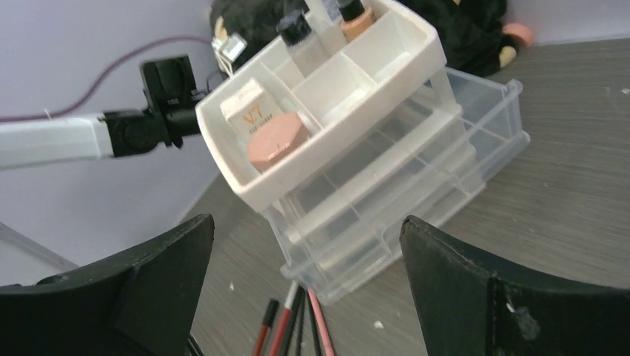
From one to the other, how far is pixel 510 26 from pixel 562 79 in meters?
0.144

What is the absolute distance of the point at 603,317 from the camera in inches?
1.92

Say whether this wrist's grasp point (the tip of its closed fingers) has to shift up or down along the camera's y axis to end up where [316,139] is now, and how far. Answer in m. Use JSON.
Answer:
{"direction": "up", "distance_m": 0.055}

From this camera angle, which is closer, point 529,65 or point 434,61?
point 434,61

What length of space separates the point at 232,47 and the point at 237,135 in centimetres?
20.3

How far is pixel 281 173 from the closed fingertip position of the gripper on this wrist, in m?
0.143

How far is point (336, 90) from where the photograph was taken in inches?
12.47

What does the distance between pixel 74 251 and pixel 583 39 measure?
1058 millimetres

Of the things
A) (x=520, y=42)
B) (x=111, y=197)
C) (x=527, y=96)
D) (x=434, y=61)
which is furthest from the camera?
(x=111, y=197)

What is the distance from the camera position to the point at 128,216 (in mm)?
806

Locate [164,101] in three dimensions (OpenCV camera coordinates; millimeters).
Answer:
(-209, -116, 456)

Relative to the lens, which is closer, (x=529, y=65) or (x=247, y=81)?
(x=247, y=81)

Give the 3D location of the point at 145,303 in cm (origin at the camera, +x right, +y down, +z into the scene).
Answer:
(-4.6, 3.4, 8.9)

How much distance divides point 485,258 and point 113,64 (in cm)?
84.1

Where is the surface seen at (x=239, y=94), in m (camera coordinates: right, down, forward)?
(-0.082, -0.100, 0.368)

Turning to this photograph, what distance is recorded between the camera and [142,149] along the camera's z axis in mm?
450

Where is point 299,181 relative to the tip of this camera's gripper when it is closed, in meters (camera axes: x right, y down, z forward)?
(-0.008, -0.019, 0.150)

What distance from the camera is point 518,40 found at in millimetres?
516

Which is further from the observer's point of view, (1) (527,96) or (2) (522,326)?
(1) (527,96)

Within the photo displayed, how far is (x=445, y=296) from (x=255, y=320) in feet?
1.438

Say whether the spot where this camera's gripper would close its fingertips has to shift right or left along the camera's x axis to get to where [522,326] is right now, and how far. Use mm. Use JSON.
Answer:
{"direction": "right", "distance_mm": 45}

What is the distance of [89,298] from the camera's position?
0.218ft

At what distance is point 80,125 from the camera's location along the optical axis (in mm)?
407

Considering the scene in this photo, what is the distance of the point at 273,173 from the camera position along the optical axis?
28.5 centimetres

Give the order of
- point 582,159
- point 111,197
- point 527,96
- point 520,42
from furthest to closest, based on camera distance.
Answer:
point 111,197, point 520,42, point 527,96, point 582,159

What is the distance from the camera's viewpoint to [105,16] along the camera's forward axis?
0.680m

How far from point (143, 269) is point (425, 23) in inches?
11.64
